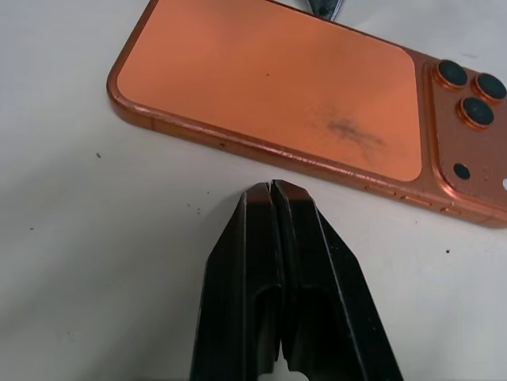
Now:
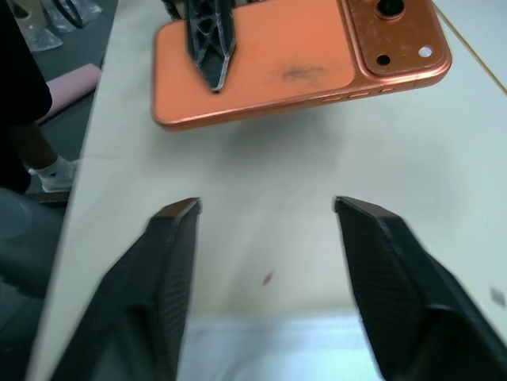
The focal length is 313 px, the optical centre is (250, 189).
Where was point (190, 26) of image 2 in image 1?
out of view
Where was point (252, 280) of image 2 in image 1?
out of view
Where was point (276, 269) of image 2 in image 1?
out of view
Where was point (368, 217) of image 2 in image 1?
on the gripper
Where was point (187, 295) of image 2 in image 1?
on the gripper
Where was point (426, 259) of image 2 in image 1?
on the gripper
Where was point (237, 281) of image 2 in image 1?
out of view
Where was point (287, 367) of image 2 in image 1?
out of view
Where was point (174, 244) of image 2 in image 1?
on the gripper
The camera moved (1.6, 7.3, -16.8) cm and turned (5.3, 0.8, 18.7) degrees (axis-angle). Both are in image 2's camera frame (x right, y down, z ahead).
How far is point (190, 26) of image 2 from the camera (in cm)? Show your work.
In image 1: out of view, so can't triangulate
Estimated depth ~ 15.2 cm
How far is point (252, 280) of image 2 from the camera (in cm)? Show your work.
In image 1: out of view, so can't triangulate
Estimated depth ~ 19.4 cm
